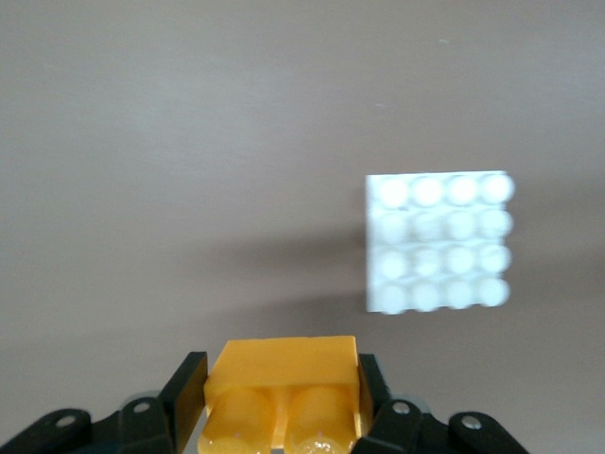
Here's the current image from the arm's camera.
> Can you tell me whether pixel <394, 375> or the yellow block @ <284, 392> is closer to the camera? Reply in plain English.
Closer: the yellow block @ <284, 392>
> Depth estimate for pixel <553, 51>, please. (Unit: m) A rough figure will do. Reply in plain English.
Somewhere near 0.33 m.
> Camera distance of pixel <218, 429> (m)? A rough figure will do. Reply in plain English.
It's roughly 0.13 m from the lens.
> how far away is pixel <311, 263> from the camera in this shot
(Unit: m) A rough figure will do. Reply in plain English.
0.34 m from the camera.
